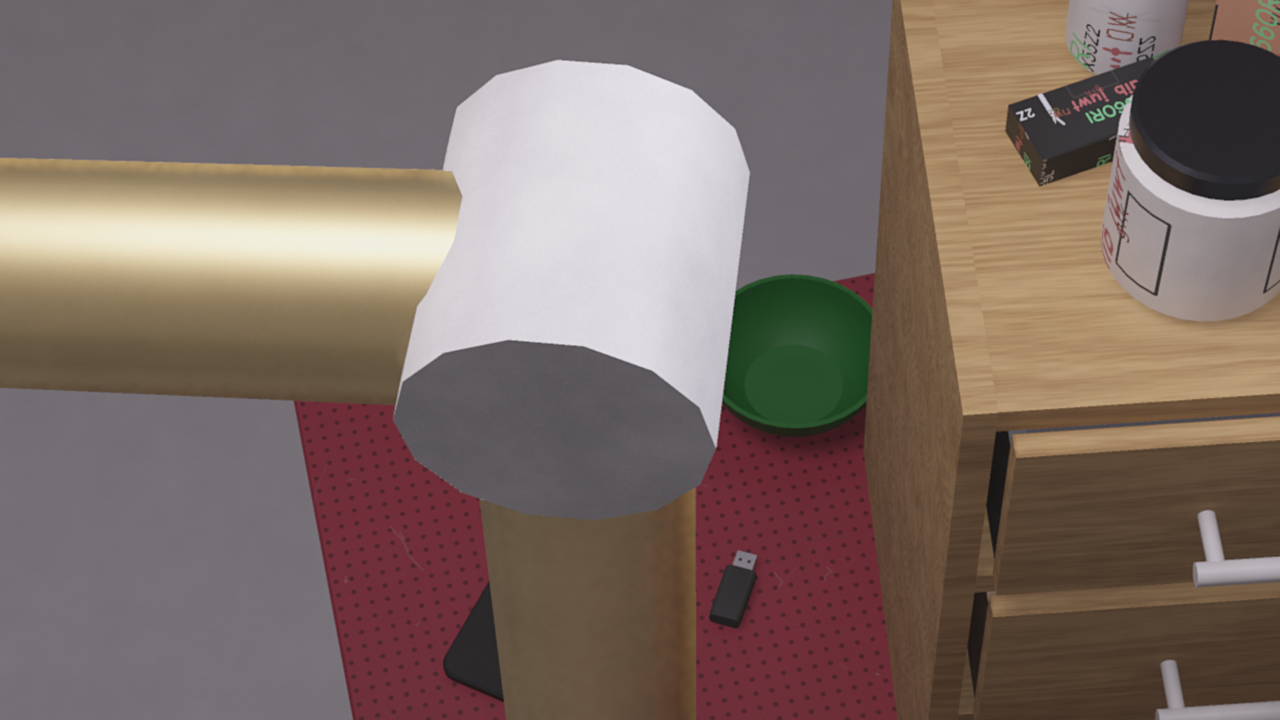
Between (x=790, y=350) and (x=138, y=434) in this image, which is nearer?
(x=790, y=350)

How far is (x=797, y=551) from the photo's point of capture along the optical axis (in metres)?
1.662

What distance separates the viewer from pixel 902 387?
4.747ft

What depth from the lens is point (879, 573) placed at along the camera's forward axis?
1649 millimetres

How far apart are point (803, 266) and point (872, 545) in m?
0.958

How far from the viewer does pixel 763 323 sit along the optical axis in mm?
1737

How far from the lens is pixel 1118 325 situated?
1227mm

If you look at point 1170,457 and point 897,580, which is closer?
point 1170,457

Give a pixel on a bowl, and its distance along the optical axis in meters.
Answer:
(797,355), 1.736 meters

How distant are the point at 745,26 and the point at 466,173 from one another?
1899 mm

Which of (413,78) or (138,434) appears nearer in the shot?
(138,434)

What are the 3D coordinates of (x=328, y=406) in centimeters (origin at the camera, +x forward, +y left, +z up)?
(173.0, 19.0, -2.8)

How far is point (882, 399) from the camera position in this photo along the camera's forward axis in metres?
1.559

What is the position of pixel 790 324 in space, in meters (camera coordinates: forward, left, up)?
(1.739, -0.092, 0.022)

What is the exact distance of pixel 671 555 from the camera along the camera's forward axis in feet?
3.265

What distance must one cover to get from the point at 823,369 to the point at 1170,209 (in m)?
0.577

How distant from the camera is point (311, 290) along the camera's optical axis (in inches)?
34.87

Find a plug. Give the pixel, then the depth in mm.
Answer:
(734, 591), 1635 mm

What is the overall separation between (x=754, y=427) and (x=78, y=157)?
120.7cm
